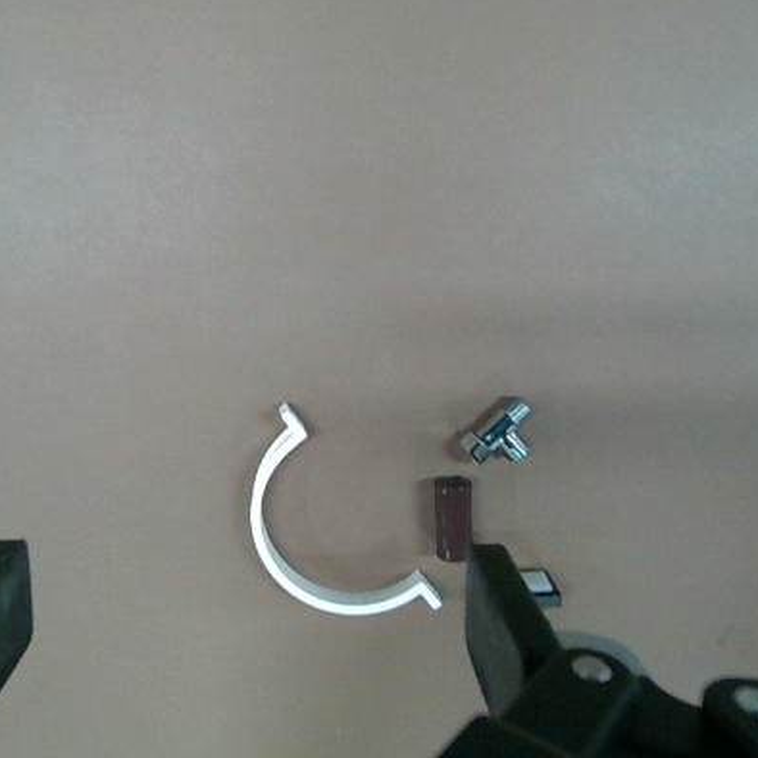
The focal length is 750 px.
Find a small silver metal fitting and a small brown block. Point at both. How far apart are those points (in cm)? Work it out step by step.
Small silver metal fitting: at (505, 437), depth ~ 57.8 cm
Small brown block: at (453, 516), depth ~ 57.6 cm
Offset in the image plane ~ 7.3 cm
Depth offset = 57.8 - 57.6 = 0.2 cm
Distance = sqrt(offset in the image plane**2 + depth offset**2) = sqrt(7.3**2 + 0.2**2) = 7.3 cm
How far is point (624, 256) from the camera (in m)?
0.584
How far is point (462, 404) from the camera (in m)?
0.593
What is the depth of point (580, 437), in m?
0.595
